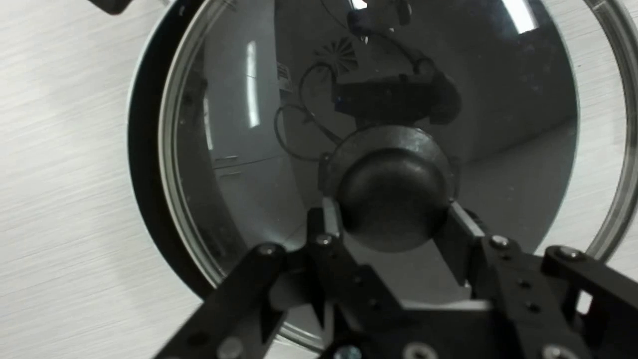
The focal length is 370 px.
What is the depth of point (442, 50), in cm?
18.3
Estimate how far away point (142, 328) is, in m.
0.34
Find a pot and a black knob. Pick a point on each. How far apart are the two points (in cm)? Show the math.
Pot: at (146, 164), depth ≈ 19.9 cm
Black knob: at (394, 184), depth ≈ 14.5 cm
Gap in the image plane ≈ 12.4 cm
Depth gap = 19.9 - 14.5 = 5.4 cm
Distance = sqrt(gap in the image plane^2 + depth gap^2) = sqrt(12.4^2 + 5.4^2) = 13.5 cm
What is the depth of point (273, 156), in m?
0.21
